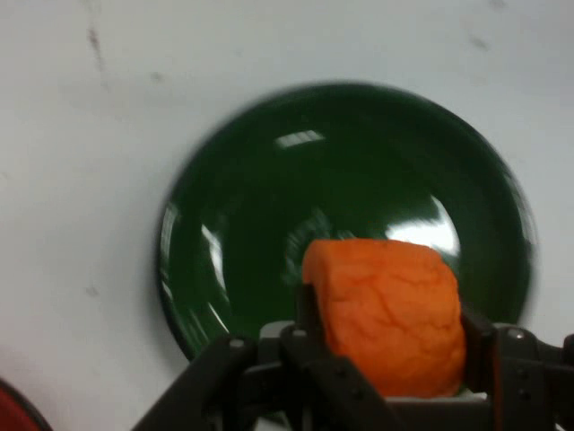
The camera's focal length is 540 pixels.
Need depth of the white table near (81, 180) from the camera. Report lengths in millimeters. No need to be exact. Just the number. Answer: 369
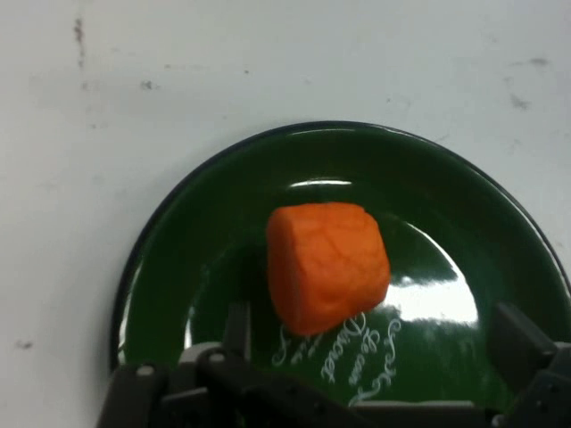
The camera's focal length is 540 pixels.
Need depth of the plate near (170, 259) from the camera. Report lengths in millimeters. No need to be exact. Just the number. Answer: 269
